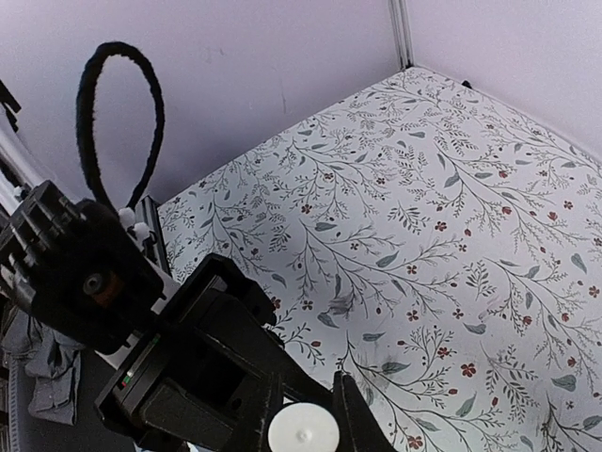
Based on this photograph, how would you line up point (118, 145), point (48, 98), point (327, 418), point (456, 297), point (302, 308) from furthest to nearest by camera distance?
point (118, 145)
point (48, 98)
point (302, 308)
point (456, 297)
point (327, 418)

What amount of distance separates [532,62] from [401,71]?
395mm

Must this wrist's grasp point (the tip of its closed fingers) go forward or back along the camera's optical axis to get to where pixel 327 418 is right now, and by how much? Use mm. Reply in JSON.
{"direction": "back", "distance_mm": 27}

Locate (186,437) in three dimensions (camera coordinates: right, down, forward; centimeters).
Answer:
(-4.3, 7.9, 9.6)

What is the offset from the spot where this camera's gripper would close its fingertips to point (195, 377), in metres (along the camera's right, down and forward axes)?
(-0.047, 0.013, 0.029)

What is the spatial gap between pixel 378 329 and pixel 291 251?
0.172 m

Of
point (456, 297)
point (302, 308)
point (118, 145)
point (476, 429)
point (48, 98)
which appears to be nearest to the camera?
point (476, 429)

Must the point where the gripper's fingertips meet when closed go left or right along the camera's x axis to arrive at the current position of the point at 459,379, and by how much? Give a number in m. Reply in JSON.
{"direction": "right", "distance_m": 0.167}

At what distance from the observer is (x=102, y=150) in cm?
55.8

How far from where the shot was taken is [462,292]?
348 millimetres

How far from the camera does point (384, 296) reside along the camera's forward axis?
1.242ft

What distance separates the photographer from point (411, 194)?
463 mm

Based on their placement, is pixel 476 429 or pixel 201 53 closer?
pixel 476 429

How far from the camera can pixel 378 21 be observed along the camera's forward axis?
0.661 meters

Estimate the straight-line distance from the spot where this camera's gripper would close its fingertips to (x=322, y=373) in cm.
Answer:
27.5

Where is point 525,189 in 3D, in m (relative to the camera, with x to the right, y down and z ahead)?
(0.338, -0.052, 0.403)

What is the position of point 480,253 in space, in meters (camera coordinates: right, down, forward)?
(0.230, 0.038, 0.370)

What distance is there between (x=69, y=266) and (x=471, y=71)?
75.9 cm

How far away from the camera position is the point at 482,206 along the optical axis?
1.350 feet

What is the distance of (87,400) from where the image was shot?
15.02 inches

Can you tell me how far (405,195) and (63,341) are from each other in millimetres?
580

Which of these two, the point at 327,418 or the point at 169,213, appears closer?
the point at 327,418

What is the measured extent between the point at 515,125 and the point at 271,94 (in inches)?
20.18

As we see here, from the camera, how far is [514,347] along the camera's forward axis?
0.286m

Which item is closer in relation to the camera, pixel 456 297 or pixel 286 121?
pixel 456 297

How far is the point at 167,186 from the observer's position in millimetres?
684
